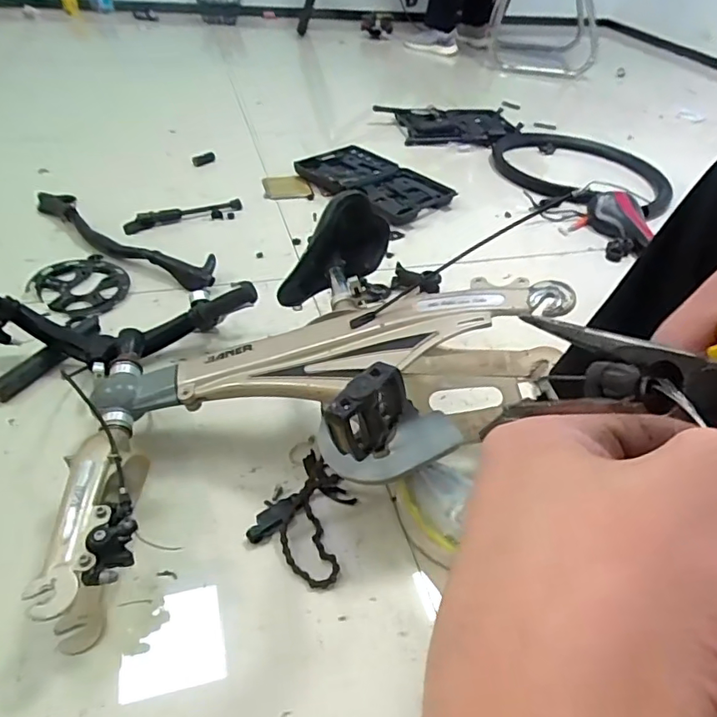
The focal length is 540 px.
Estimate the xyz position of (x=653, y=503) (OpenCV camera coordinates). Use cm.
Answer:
(4.7, 2.3, 8.6)

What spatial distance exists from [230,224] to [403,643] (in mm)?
950

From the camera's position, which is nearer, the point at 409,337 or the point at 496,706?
the point at 496,706

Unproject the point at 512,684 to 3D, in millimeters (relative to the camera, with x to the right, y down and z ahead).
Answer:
(20, 42, 69)

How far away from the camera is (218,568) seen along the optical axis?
2.074ft

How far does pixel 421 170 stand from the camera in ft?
5.963

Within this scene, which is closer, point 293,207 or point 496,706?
point 496,706

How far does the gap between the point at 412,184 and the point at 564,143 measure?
731 millimetres

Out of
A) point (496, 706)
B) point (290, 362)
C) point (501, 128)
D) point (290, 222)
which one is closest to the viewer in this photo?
point (496, 706)

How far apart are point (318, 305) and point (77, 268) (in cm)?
47.0

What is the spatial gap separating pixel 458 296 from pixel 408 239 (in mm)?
690

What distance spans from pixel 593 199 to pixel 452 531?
113.9 cm

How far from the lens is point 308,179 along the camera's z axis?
144.4 cm

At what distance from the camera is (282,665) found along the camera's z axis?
563 millimetres

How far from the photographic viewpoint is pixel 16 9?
86.60 inches

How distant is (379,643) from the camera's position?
1.924 ft

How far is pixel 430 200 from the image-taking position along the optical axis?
54.57 inches

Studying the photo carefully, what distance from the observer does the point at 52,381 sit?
2.687 ft

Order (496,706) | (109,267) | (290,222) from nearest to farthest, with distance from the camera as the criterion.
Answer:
(496,706)
(109,267)
(290,222)

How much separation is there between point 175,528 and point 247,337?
387mm

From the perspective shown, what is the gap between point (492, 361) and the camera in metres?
0.704

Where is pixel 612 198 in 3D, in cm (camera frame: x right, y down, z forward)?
(65.3, -41.3, 138.0)

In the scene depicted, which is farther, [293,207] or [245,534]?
[293,207]
